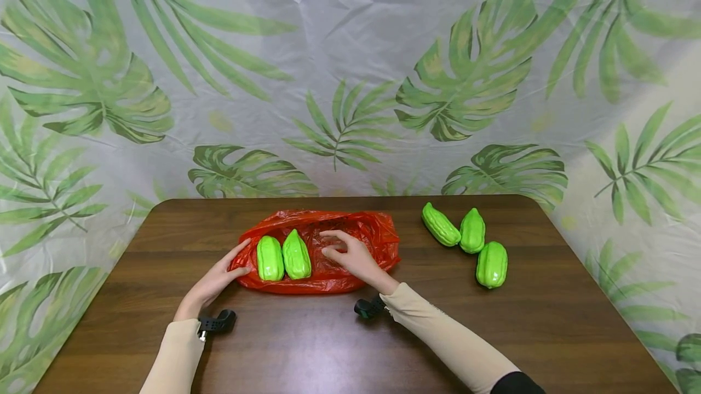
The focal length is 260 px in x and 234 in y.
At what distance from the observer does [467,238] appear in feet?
1.863

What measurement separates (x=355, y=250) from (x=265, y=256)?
18.8cm

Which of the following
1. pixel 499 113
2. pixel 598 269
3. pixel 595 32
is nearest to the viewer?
pixel 595 32

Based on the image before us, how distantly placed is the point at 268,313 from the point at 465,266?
410 mm

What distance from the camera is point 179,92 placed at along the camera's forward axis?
46.0 centimetres

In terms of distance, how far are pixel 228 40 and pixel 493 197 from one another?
72.8 centimetres

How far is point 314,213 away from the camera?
1.946 ft

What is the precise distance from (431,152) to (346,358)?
47.5cm

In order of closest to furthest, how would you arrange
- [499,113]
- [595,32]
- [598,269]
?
1. [595,32]
2. [499,113]
3. [598,269]

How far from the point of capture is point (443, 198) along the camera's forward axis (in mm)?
732

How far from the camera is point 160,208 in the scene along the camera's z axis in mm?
661

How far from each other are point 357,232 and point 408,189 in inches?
7.42

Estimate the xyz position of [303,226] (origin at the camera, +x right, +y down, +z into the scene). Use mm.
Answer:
(-99, 73, 621)

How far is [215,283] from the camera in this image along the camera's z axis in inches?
17.96

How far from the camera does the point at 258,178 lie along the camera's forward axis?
63.2cm

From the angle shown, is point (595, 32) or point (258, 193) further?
point (258, 193)

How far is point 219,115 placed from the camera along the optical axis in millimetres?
491

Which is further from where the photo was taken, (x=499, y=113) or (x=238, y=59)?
(x=499, y=113)

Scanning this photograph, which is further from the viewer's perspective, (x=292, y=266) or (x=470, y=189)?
(x=470, y=189)

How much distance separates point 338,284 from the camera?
0.505 m

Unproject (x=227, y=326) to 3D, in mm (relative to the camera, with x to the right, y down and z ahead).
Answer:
(-204, 246, 458)

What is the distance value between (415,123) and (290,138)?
24.7 cm

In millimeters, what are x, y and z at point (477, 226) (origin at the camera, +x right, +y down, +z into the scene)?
(290, 69, 583)
